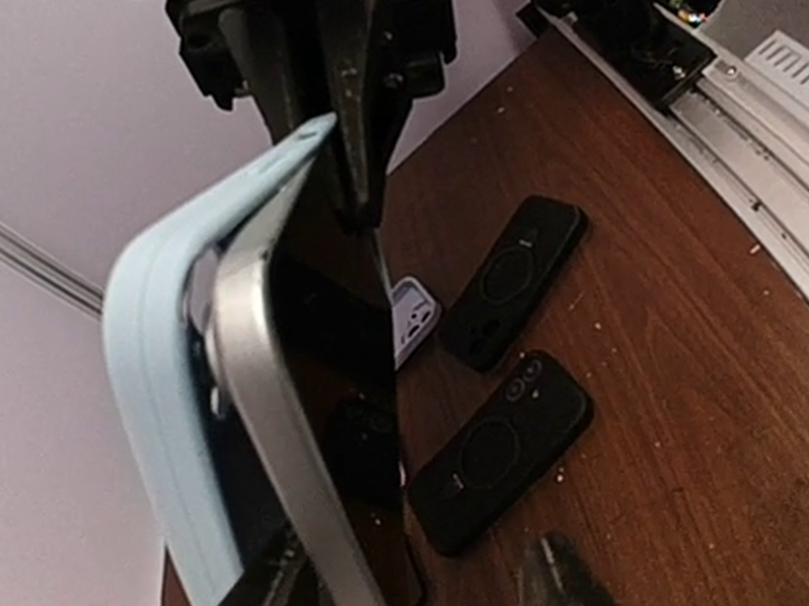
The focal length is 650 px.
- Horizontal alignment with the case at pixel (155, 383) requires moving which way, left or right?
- left
